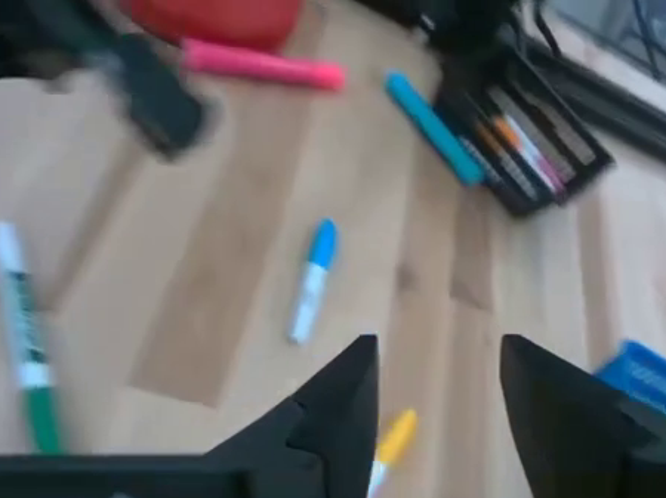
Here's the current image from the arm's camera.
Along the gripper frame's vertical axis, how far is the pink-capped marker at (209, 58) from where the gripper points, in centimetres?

7.7 centimetres up

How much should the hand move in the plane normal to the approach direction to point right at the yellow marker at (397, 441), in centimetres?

0.9 centimetres left, 13.3 centimetres down

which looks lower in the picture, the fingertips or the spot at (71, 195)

the fingertips

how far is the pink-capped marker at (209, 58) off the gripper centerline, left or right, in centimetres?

14.2 centimetres left

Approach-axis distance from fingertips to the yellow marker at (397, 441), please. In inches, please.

5.0 inches

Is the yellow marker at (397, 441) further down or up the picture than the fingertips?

down

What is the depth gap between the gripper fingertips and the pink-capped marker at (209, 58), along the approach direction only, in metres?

0.273 metres

